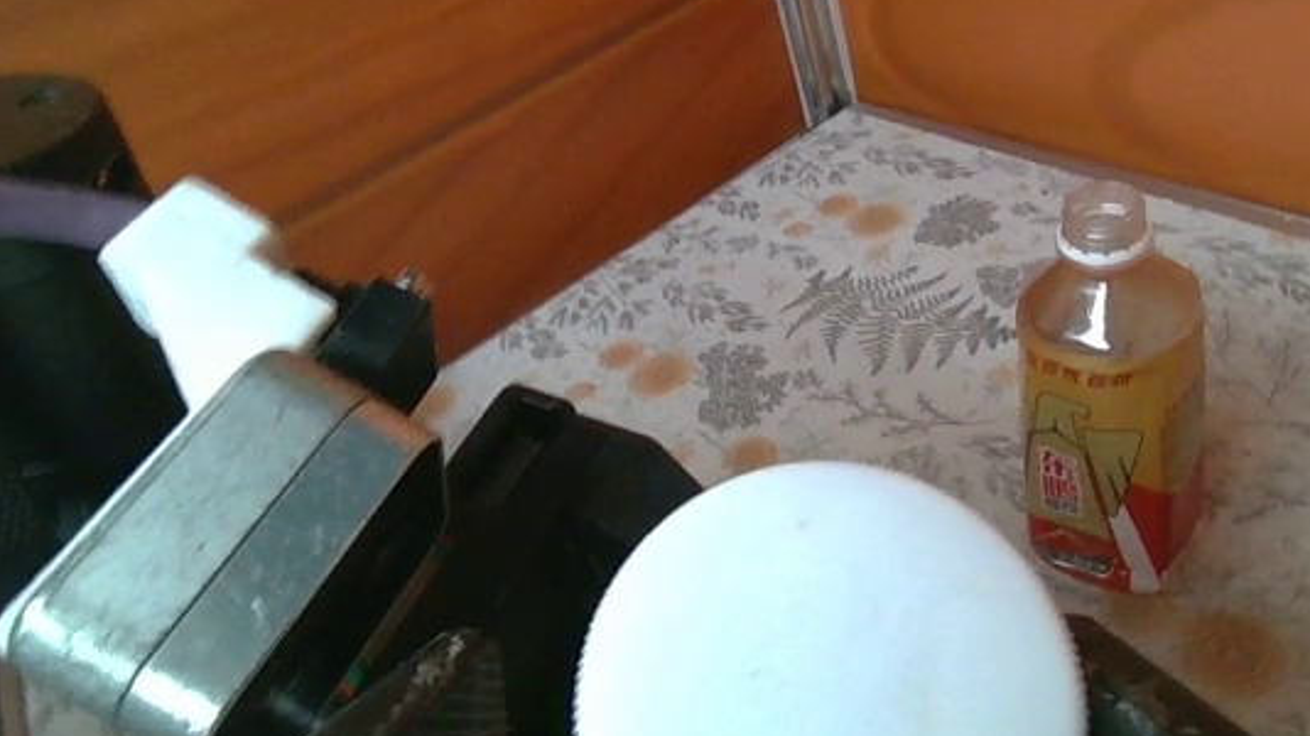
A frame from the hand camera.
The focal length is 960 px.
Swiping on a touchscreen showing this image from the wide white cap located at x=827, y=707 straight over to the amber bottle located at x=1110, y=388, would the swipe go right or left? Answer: Right
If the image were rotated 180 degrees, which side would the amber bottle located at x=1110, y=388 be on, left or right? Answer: Left
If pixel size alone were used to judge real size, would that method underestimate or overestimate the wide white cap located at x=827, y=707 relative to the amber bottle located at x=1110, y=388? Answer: Overestimate
